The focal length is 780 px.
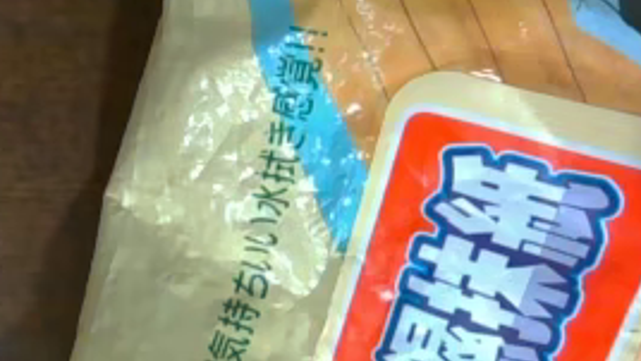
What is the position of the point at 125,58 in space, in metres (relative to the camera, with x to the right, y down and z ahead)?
(-0.040, -0.025, 0.157)

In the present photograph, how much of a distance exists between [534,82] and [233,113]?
0.164 feet

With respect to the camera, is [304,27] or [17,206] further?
[17,206]

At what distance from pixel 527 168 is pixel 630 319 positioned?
0.100 feet

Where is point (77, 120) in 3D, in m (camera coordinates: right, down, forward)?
(-0.052, -0.013, 0.160)

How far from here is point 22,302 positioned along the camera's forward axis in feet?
0.557

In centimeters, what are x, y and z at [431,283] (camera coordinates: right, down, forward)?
(1.9, 1.8, 14.3)

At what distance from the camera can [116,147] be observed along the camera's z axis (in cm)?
16.2

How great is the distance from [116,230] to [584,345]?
8.3 cm

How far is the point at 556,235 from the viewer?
0.456ft

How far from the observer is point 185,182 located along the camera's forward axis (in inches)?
5.43

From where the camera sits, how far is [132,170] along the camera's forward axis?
0.447 ft

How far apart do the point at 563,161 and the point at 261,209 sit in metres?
0.050

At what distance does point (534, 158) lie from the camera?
0.449ft

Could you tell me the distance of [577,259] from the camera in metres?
0.140

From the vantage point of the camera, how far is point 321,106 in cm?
13.6

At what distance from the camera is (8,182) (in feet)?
0.528

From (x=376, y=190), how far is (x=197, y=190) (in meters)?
0.032

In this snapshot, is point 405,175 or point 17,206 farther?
point 17,206

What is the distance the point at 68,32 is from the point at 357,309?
80mm
